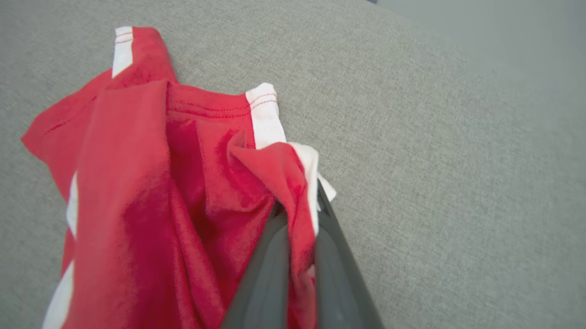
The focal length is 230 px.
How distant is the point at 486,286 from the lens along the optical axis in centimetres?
14.3

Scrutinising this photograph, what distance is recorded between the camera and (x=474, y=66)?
0.727 feet

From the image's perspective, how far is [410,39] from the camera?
0.23 m

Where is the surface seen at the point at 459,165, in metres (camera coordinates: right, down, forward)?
(0.129, 0.001, 0.173)

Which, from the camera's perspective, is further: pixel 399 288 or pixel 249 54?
pixel 249 54

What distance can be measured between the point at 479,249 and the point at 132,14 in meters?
0.34

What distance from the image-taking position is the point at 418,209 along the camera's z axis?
0.514ft

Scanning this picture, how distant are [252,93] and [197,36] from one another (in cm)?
8.2

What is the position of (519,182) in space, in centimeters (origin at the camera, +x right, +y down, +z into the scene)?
(18.1, 1.5, 17.4)

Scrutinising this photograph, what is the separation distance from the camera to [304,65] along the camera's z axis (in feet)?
0.64

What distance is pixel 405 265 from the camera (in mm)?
143

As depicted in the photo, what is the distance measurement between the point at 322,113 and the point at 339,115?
0.01 metres

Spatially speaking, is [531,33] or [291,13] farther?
[531,33]

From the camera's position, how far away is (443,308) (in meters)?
0.14

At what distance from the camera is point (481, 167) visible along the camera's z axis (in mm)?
175

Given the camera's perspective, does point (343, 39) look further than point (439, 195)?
Yes

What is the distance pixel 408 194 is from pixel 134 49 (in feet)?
0.77
